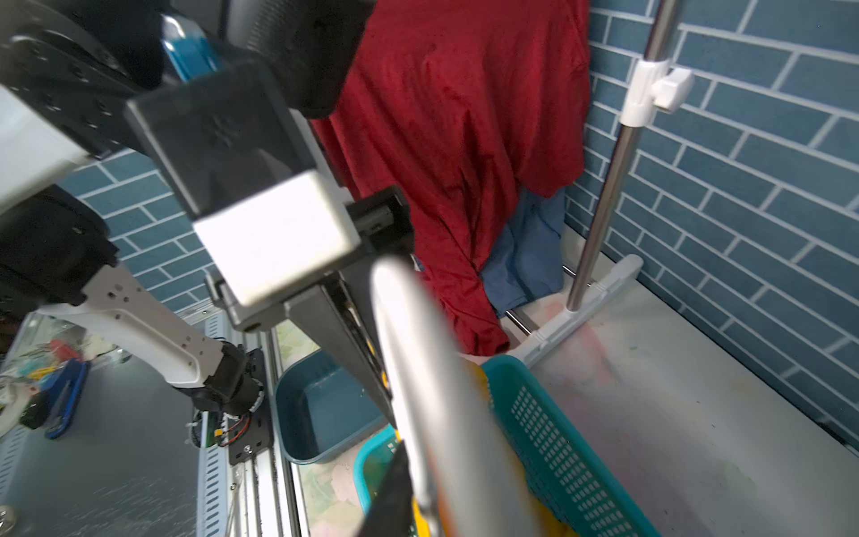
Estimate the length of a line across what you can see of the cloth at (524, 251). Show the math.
Actual span ≈ 14.1 cm
Edges: (491, 251), (560, 253)
Apparent span = √((560 - 491)² + (253 - 251)²) = 69 px
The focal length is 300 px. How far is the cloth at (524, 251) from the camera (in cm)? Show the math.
Depth = focal length · actual span / apparent span = 300 · 14.1 / 69 = 61.3 cm
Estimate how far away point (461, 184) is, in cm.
51.2
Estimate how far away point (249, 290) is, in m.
0.07
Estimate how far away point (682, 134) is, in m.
0.45
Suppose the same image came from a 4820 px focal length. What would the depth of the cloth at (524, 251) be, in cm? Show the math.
Depth = focal length · actual span / apparent span = 4820 · 14.1 / 69 = 985.0 cm
